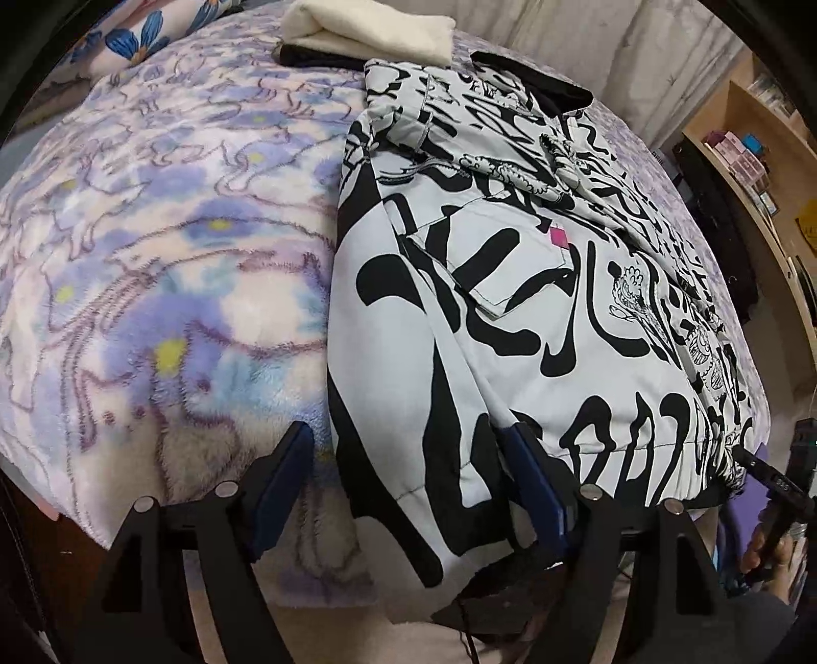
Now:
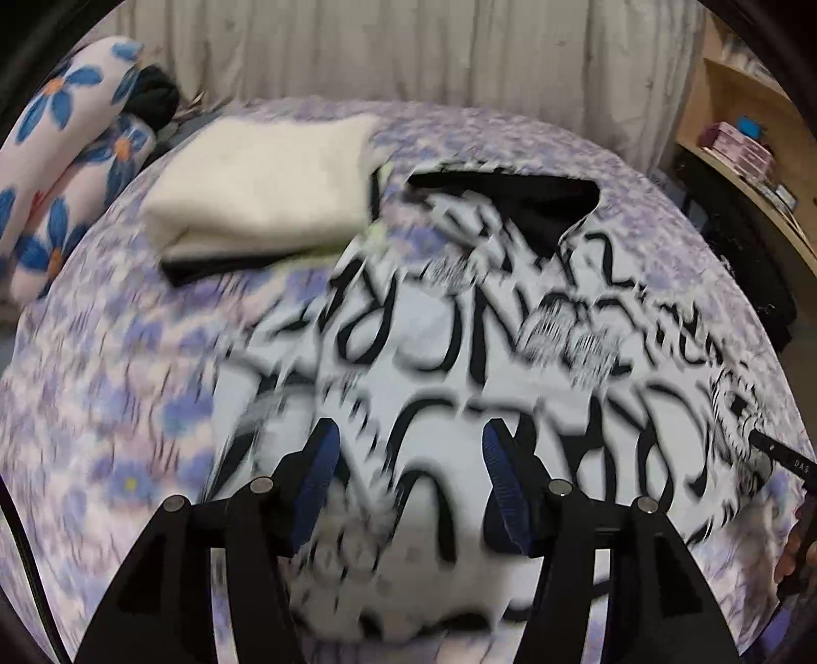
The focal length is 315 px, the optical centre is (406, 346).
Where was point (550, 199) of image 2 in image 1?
[561, 98]
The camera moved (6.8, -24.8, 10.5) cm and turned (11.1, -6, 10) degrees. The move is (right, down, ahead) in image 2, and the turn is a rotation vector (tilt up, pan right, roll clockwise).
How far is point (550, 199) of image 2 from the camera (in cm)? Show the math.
Same point in image 1: (561, 98)
Lens distortion: too large to triangulate
Depth ≈ 37.7 cm
